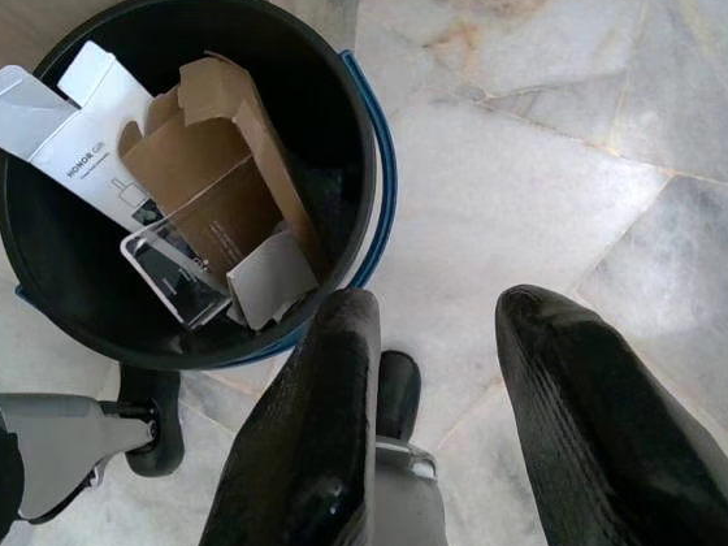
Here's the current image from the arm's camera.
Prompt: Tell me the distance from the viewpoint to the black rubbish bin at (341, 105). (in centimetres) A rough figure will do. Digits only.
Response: 40

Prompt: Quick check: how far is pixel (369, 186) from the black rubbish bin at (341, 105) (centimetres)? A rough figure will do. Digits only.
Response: 8

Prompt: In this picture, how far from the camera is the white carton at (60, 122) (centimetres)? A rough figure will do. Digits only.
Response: 39

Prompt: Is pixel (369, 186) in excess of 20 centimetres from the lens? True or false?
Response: True.

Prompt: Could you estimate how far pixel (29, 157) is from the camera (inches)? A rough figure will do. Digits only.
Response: 15

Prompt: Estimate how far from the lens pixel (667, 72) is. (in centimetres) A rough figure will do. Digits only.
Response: 64

